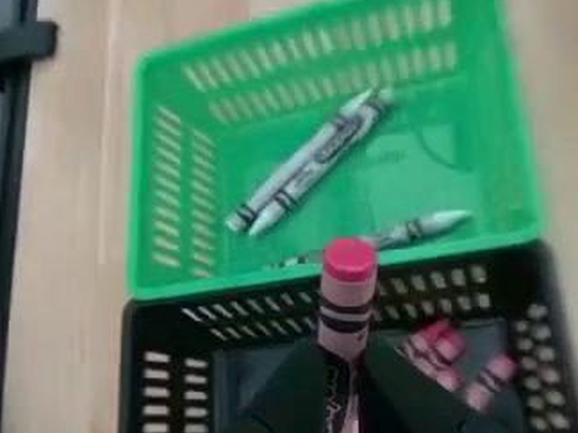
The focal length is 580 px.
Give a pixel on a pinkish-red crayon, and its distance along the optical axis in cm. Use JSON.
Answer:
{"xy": [345, 321], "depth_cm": 9.7}

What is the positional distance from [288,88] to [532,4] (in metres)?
0.116

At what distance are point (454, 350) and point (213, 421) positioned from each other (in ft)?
0.349

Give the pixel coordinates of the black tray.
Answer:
[252, 375]

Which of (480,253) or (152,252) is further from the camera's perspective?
(152,252)

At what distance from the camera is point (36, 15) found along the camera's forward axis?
15.28 inches

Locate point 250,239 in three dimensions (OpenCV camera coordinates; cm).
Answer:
(-1.8, 1.1, 27.4)

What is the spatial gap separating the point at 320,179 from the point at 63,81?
18.6 cm

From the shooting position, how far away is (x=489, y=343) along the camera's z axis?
8.71 inches

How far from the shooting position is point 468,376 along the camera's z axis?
21.9cm

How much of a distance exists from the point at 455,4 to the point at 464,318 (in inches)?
4.86

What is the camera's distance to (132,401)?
8.29 inches

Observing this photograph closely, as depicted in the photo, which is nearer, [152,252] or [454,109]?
[152,252]

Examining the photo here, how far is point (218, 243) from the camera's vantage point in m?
0.277

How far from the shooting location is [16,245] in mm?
328

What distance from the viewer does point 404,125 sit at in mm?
268

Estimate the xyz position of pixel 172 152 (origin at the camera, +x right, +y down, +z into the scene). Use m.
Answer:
(-0.053, -0.028, 0.265)

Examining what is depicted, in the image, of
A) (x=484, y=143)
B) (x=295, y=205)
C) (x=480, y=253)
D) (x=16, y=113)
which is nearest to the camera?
(x=480, y=253)

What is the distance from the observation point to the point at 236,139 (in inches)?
11.69
